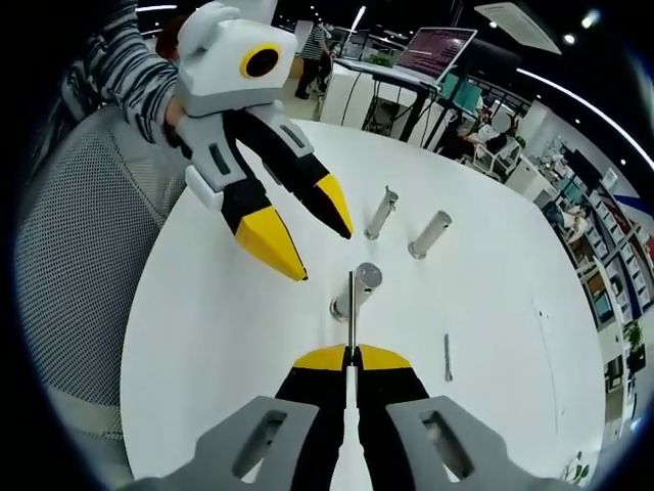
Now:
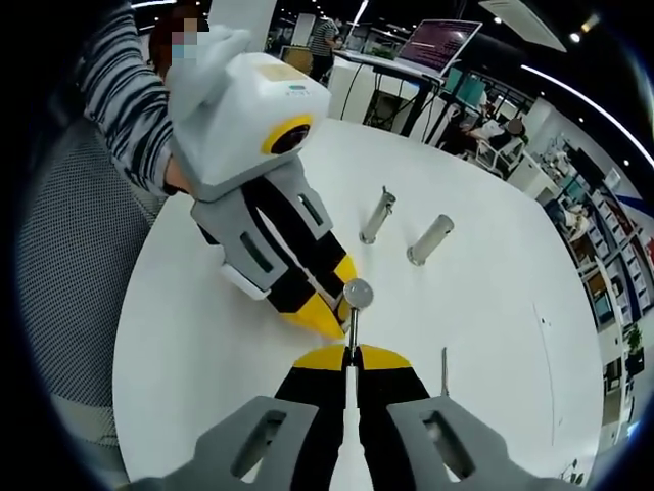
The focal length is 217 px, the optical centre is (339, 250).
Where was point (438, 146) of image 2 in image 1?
[436, 151]
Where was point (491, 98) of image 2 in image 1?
[487, 103]
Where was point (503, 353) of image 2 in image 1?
[503, 343]
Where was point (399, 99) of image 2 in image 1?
[397, 105]
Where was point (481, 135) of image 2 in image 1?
[478, 139]
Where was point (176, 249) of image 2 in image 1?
[188, 242]
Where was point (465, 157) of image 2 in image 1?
[463, 161]
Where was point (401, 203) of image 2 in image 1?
[401, 201]
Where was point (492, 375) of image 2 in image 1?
[494, 364]
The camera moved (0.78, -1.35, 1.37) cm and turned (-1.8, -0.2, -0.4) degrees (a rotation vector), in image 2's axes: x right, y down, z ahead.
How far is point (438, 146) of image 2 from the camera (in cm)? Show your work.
Same point in image 1: (436, 151)
Lens distortion: too large to triangulate
Depth by eye ~ 191.7 cm
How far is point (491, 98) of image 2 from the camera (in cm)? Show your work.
Same point in image 1: (487, 103)
Lens distortion: too large to triangulate
Depth by eye ~ 279.2 cm
